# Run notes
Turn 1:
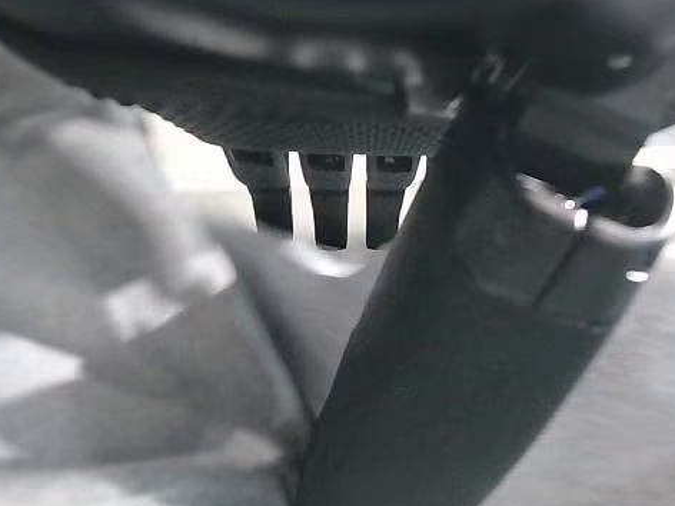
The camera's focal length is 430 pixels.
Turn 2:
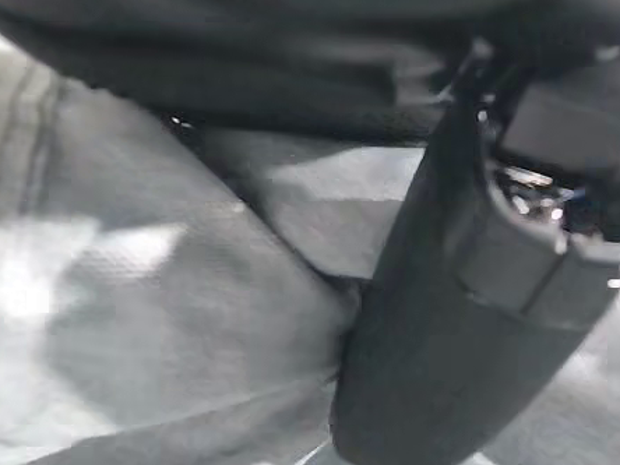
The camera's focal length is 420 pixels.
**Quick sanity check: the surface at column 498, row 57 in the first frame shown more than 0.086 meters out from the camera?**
no

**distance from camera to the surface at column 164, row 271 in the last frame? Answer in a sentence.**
The surface at column 164, row 271 in the last frame lies at roughly 0.081 meters from the camera.

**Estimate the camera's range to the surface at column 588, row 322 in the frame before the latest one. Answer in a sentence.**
The surface at column 588, row 322 in the frame before the latest one has a depth from the camera of 0.059 meters.

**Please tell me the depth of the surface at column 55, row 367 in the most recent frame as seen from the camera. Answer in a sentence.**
The camera sees the surface at column 55, row 367 in the most recent frame at a depth of 0.081 meters.

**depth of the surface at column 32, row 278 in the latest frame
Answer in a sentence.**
Seen from the camera, the surface at column 32, row 278 in the latest frame lies at a depth of 0.084 meters.

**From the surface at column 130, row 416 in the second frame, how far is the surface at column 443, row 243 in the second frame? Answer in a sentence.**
Going straight from the surface at column 130, row 416 in the second frame to the surface at column 443, row 243 in the second frame covers 0.065 meters.

